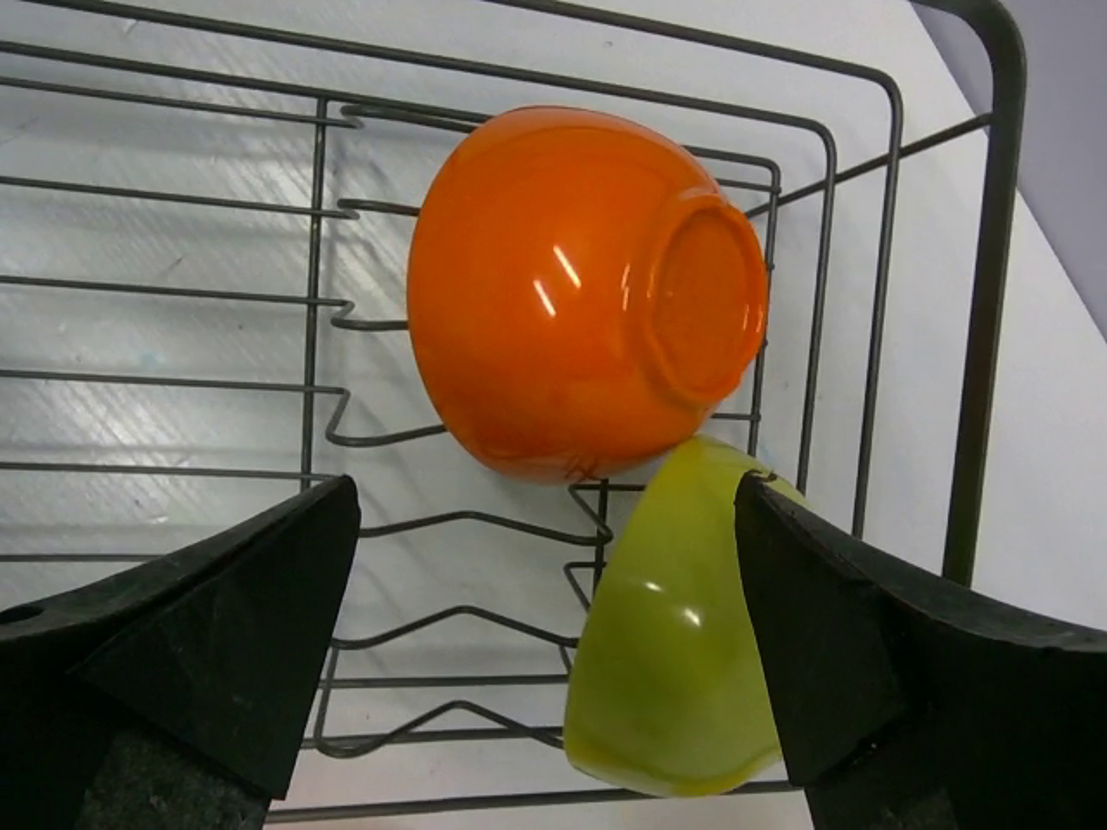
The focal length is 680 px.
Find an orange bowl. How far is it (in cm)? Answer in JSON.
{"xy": [590, 284], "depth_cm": 16.6}
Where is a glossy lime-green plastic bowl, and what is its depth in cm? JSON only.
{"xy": [666, 709], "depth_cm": 17.2}
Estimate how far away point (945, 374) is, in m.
0.32
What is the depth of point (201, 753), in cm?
8.8
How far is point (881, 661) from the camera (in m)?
0.08
